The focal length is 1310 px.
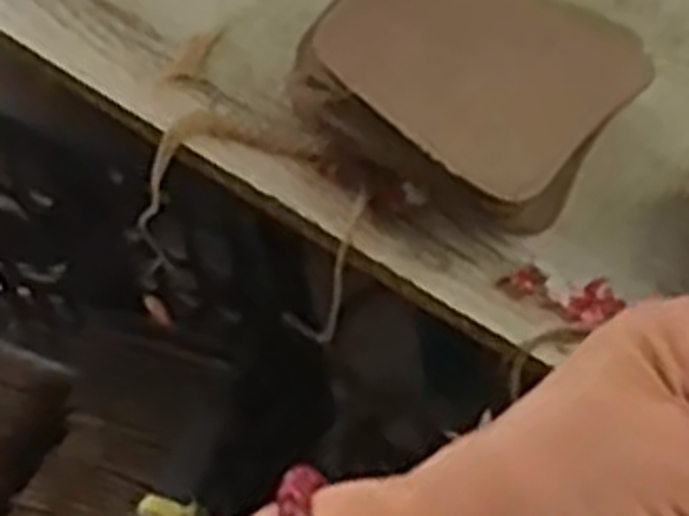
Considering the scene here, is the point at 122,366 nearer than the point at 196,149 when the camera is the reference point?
No

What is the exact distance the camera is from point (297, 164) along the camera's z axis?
54.3 cm

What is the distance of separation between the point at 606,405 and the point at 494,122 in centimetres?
19.6

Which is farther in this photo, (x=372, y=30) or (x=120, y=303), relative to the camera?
(x=120, y=303)

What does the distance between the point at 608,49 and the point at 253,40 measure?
166mm

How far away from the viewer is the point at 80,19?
23.40 inches

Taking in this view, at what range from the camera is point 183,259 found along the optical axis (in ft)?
2.398

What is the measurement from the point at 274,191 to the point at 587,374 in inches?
9.55

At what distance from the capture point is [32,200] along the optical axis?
761 millimetres

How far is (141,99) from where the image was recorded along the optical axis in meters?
0.563

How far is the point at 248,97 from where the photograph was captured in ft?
1.834

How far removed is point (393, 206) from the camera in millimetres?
526

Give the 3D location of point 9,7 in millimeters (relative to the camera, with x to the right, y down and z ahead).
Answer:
(-151, -114, 604)

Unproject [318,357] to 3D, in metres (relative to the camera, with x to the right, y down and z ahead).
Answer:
(-0.014, 0.054, 0.721)

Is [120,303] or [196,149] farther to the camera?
[120,303]

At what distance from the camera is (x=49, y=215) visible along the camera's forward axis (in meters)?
0.779

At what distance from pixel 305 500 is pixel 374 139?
0.214 m

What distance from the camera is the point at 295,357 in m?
0.729

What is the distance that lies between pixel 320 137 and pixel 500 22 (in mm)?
88

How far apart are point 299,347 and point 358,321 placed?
35 millimetres

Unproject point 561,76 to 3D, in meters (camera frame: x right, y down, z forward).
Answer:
(0.082, -0.069, 0.488)
